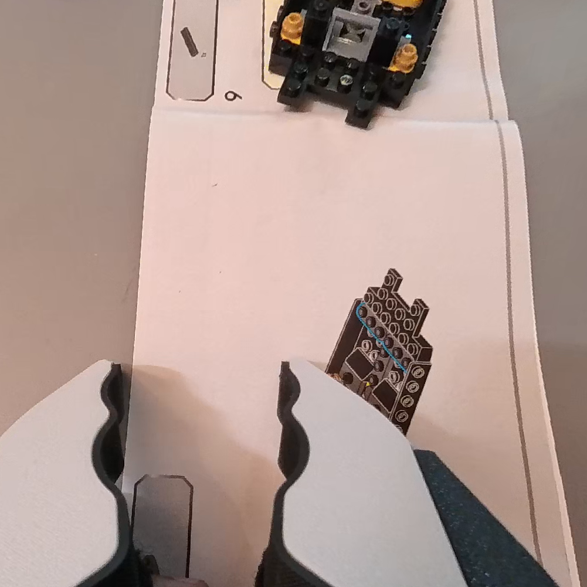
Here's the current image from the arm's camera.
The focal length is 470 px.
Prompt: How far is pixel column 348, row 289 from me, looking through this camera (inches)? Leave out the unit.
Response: 6.5

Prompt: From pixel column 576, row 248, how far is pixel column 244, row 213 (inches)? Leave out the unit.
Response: 4.4

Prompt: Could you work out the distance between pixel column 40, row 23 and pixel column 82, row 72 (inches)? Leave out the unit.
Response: 1.2

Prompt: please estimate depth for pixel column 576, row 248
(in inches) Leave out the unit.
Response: 7.4

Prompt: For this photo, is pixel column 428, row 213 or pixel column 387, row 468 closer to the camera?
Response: pixel column 387, row 468

